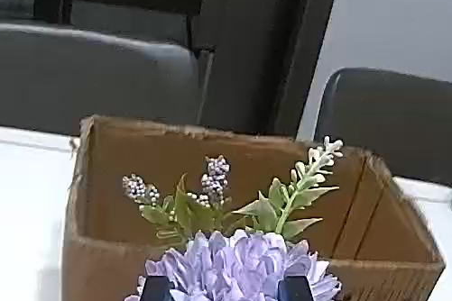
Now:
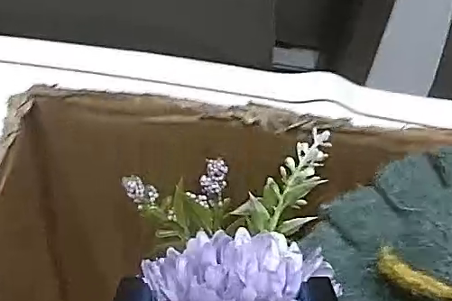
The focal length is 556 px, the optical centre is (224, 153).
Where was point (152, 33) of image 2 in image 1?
hidden
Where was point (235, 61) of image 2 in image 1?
hidden
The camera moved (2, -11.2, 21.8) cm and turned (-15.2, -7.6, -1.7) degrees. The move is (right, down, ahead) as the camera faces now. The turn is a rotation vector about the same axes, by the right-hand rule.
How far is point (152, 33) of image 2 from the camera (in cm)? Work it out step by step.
In image 1: hidden, so can't triangulate
Depth ≈ 44.6 cm
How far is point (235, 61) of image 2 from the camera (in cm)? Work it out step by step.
In image 1: hidden, so can't triangulate
Depth ≈ 45.3 cm
